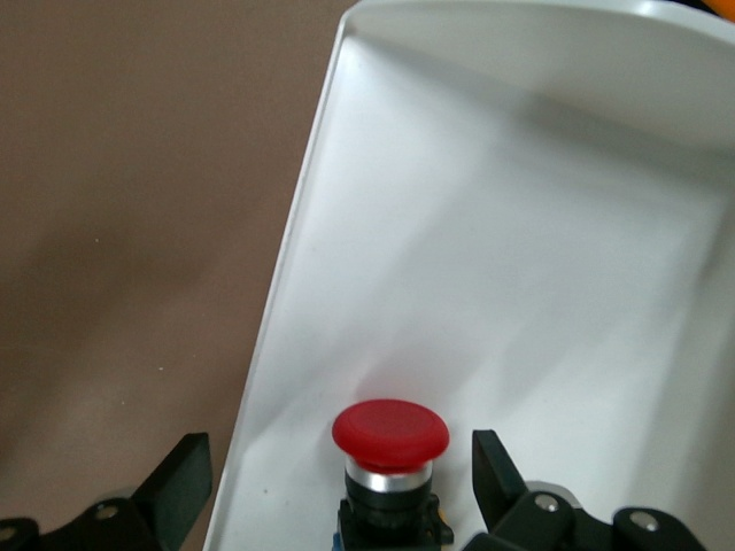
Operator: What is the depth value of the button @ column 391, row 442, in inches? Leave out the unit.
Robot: 5.3
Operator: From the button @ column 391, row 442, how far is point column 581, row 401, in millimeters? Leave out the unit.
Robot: 90
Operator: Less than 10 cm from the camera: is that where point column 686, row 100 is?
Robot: Nope.
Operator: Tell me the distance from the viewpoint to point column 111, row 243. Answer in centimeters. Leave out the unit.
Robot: 29.1
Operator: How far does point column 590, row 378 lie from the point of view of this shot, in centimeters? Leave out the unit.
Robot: 17.9
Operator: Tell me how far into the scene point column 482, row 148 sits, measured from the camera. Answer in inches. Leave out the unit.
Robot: 6.5
